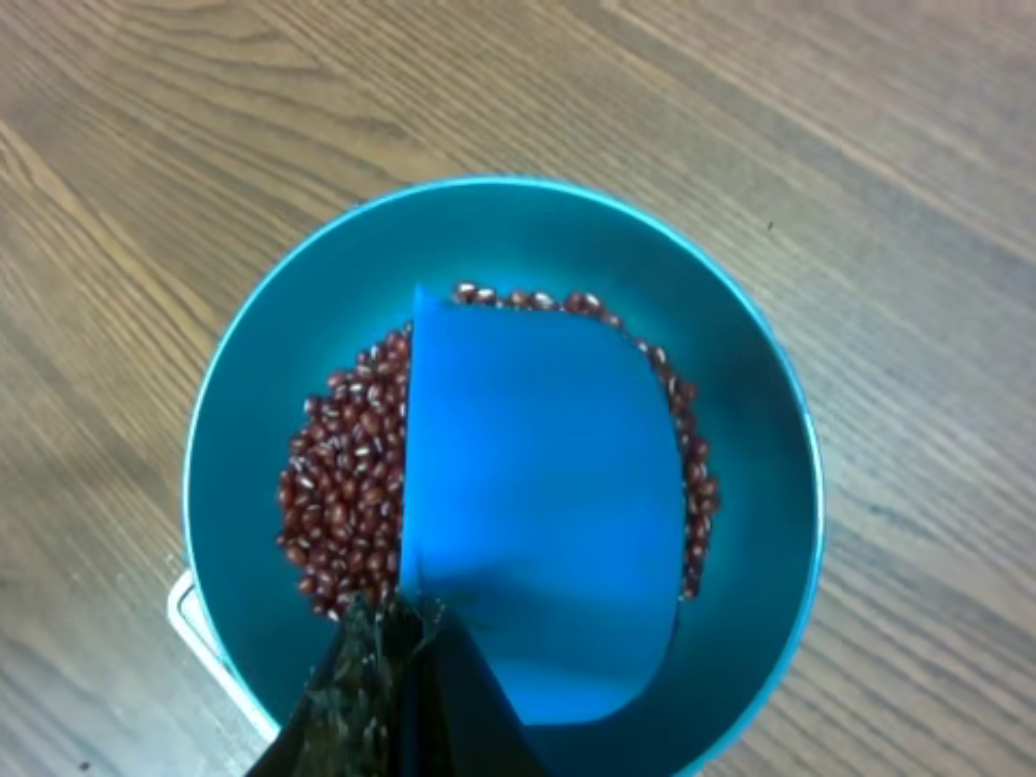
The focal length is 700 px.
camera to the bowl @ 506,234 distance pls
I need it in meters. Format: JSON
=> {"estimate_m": 0.209}
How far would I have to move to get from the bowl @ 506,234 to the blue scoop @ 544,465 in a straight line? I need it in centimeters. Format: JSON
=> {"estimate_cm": 11.6}
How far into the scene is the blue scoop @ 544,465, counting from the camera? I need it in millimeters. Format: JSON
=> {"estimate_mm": 109}
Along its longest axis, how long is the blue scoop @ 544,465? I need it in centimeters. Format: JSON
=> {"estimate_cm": 7.3}
